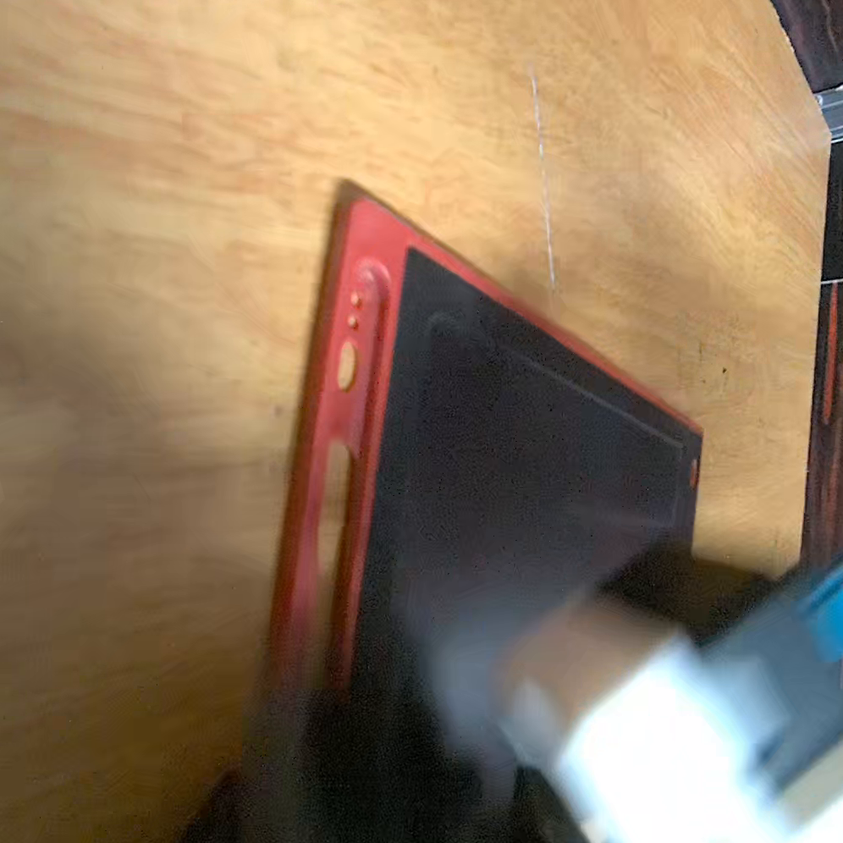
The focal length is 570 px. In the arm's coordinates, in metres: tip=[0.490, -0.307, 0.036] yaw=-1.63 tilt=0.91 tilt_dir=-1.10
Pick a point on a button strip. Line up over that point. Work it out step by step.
Button strip: pixel (350, 371)
Where the gripper would land: (312, 761)
Offset right in the picture ≈ 0.011 m
Offset up in the picture ≈ 0.067 m
Picture right, in the arm's axes = (cos(yaw), sin(yaw)) = (cos(-1.63), sin(-1.63)) = (-0.059, -0.998)
Picture up, in the arm's axes = (-sin(yaw), cos(yaw)) = (0.998, -0.059)
Move = offset right × picture right + offset up × picture up = 0.011 × (-0.059, -0.998) + 0.067 × (0.998, -0.059) = (0.066, -0.015) m
Target = tip + move = (0.490, -0.307) + (0.066, -0.015) = (0.556, -0.322) m
Distance to move = √(0.066² + (-0.015)²) = 0.068 m
Lined up already (within 0.02 m)? 0.068 ≥ 0.02, so no
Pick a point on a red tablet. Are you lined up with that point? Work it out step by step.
Red tablet: pixel (507, 452)
Where the gripper would land: (312, 761)
Offset right in the picture ≈ 0.062 m
Offset up in the picture ≈ 0.052 m
Picture right, in the arm's axes = (cos(yaw), sin(yaw)) = (cos(-1.63), sin(-1.63)) = (-0.059, -0.998)
Picture up, in the arm's axes = (-sin(yaw), cos(yaw)) = (0.998, -0.059)
Move = offset right × picture right + offset up × picture up = 0.062 × (-0.059, -0.998) + 0.052 × (0.998, -0.059) = (0.048, -0.065) m
Target = tip + move = (0.490, -0.307) + (0.048, -0.065) = (0.538, -0.372) m
Distance to move = √(0.048² + (-0.065)²) = 0.081 m
Lined up (within 0.02 m)? 0.081 ≥ 0.02, so no
